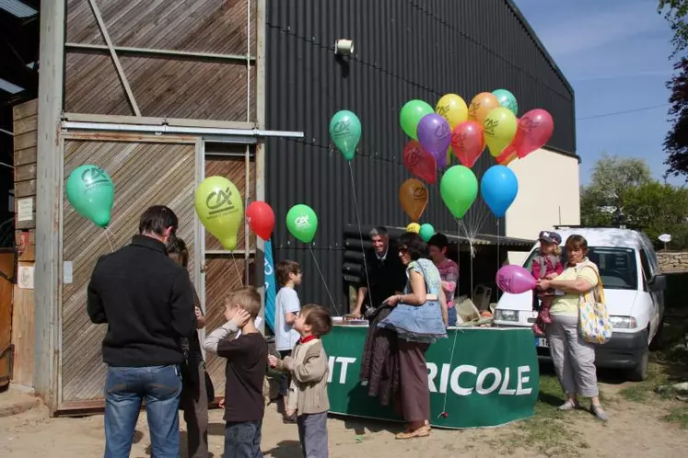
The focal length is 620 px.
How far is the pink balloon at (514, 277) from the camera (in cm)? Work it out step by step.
Edge pixels: (495, 280), (536, 280)
Physical span: about 40.6 cm
Span in the image = 536 - 495 = 41 px
Depth = focal length * physical span / span in the image = 620 * 40.6 / 41 = 614.0 cm
